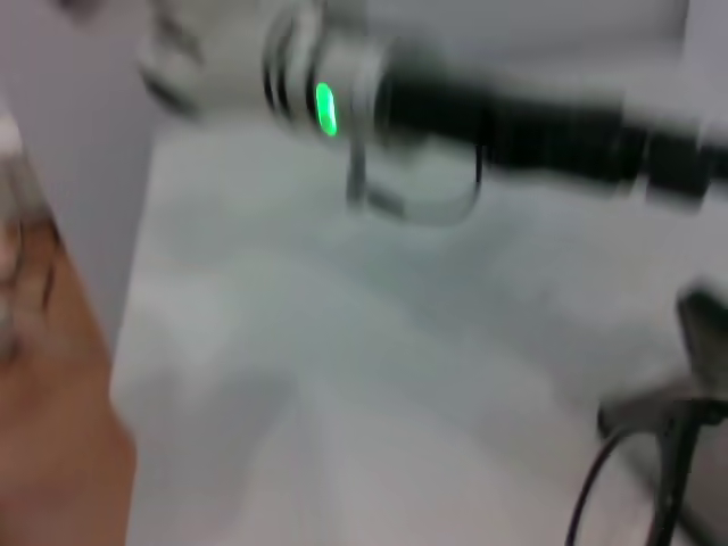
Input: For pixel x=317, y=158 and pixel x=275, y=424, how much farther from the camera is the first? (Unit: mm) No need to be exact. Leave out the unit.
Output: 234
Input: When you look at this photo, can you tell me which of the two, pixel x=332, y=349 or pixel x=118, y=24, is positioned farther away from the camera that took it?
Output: pixel x=118, y=24
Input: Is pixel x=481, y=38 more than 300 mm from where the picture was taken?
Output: Yes
